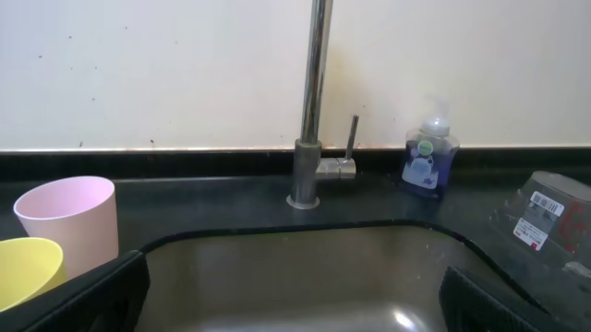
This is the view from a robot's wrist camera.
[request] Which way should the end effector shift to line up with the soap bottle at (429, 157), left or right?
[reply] right
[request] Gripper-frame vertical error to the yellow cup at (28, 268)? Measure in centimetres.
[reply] down by 9.8 cm
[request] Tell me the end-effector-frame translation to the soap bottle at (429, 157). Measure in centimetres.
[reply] right by 20.6 cm, down by 13.5 cm, forward by 35.8 cm
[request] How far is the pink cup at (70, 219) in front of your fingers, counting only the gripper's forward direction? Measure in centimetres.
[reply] 12.5 cm
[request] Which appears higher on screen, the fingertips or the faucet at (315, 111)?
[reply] the faucet at (315, 111)
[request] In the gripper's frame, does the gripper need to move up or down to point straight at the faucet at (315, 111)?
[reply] down
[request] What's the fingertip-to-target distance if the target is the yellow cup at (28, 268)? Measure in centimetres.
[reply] 23.8 cm
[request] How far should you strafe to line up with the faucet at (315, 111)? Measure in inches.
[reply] right by 0.8 in
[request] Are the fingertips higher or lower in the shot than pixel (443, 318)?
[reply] higher
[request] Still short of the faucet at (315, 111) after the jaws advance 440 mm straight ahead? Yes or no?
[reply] no
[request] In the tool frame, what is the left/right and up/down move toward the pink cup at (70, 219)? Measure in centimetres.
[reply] left by 19.1 cm, down by 8.4 cm
